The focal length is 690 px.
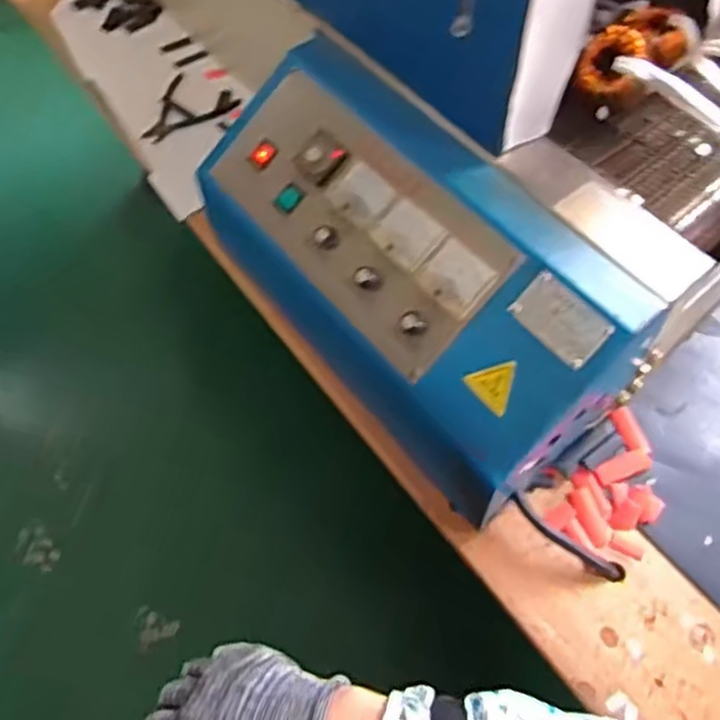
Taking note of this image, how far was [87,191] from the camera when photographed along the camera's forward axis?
256.6cm

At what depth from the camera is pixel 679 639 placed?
0.671 m

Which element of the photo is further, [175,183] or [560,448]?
[175,183]

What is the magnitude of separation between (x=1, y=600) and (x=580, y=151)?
1366 mm

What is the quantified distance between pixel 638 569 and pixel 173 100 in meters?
0.895

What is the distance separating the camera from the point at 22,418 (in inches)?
107.25

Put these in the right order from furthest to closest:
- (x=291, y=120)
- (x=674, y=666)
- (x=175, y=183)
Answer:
1. (x=175, y=183)
2. (x=291, y=120)
3. (x=674, y=666)

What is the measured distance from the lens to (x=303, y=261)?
28.38 inches

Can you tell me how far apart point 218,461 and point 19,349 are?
1.405 metres

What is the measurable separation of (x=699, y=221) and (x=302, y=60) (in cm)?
46.8

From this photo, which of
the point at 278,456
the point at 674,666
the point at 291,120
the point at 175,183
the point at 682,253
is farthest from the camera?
the point at 278,456

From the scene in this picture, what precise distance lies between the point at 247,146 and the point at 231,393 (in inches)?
36.95

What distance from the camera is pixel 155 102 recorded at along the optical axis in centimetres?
102.5

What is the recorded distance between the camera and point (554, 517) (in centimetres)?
72.6

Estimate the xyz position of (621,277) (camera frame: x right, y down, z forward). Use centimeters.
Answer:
(23.7, -7.5, 59.4)

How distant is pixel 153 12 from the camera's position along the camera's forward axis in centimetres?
114.0

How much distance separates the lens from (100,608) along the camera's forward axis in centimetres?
149.7

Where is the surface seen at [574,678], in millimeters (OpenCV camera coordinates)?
(207, 298, 667)

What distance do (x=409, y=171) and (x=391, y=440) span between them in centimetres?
30.2

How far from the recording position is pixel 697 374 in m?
0.798

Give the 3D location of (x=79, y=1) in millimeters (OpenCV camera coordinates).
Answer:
(-468, -608, 1149)

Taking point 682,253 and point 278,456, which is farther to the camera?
point 278,456

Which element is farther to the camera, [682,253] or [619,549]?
[619,549]
